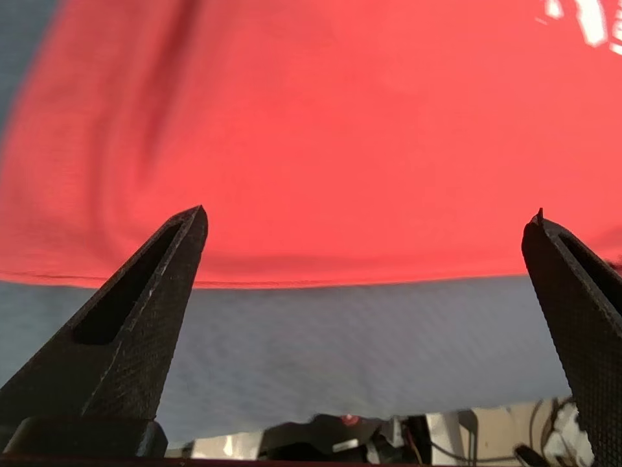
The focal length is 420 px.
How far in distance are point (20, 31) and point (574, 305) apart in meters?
0.199

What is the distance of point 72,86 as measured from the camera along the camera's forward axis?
15.3 cm

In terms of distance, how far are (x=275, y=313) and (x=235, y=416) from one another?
0.221ft

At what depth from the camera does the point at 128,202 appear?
0.161m

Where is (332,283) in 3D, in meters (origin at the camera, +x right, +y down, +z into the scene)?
(0.011, 0.025, 0.207)

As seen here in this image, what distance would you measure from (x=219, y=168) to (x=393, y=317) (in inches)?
5.09

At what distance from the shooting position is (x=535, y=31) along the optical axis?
0.258 m

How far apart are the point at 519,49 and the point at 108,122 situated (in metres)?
0.234

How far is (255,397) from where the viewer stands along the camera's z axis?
22.5 centimetres

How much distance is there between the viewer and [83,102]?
0.505 ft

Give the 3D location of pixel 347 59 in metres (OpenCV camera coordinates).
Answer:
(0.017, -0.083, 0.202)

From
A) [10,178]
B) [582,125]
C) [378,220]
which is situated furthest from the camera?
[582,125]

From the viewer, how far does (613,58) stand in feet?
0.979

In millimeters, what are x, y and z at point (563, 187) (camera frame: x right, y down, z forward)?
(170, -31, 275)

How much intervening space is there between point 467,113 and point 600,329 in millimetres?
185

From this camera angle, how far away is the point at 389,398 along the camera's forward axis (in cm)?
26.9

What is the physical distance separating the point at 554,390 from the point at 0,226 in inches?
15.51

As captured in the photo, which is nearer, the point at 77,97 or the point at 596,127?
the point at 77,97

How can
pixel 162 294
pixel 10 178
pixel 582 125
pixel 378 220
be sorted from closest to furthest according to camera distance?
pixel 162 294 → pixel 10 178 → pixel 378 220 → pixel 582 125

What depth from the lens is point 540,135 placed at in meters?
0.265

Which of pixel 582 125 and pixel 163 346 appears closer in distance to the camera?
pixel 163 346

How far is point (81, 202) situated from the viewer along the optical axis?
0.156 metres
